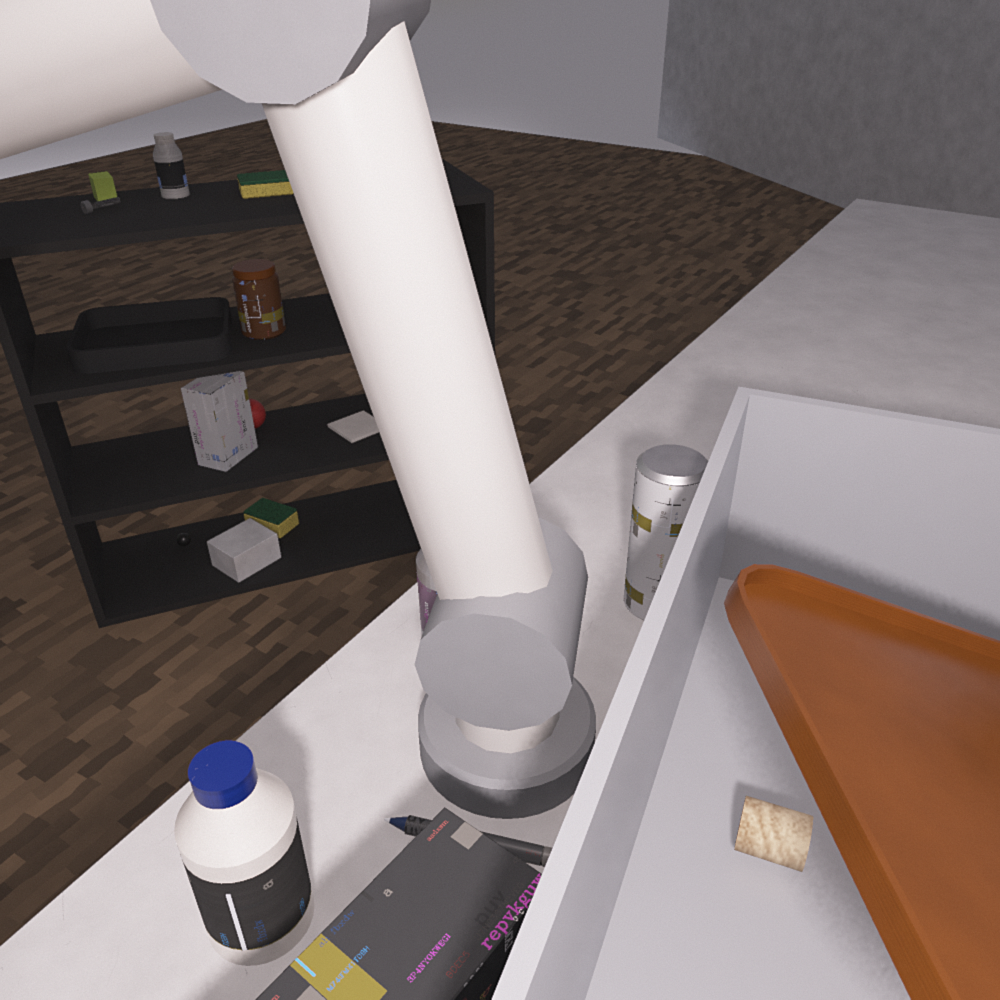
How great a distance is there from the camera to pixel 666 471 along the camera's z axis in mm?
611

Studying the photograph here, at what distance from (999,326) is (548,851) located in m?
1.009

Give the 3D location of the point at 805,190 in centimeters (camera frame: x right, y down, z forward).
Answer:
(140.0, -141.8, 403.1)

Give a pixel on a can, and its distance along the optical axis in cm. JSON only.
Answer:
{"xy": [658, 517], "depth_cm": 62.2}

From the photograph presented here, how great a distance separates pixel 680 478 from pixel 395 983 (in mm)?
364

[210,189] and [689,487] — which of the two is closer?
[689,487]

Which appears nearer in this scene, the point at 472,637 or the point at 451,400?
the point at 451,400

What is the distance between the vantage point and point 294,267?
322.8 centimetres

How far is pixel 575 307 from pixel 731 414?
2354mm

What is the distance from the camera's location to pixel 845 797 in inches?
11.01

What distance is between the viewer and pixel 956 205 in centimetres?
330.5

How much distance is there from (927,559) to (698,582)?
20.8 cm

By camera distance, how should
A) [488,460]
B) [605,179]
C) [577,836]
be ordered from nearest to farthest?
[577,836]
[488,460]
[605,179]

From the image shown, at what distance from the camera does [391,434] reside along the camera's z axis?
426 mm

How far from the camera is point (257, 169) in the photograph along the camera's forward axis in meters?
4.475

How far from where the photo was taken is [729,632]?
0.667m

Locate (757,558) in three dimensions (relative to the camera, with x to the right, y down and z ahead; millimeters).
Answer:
(204, 46, 699)

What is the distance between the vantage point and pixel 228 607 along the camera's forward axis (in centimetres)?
164.4

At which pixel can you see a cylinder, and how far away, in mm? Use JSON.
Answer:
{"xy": [774, 833], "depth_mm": 489}
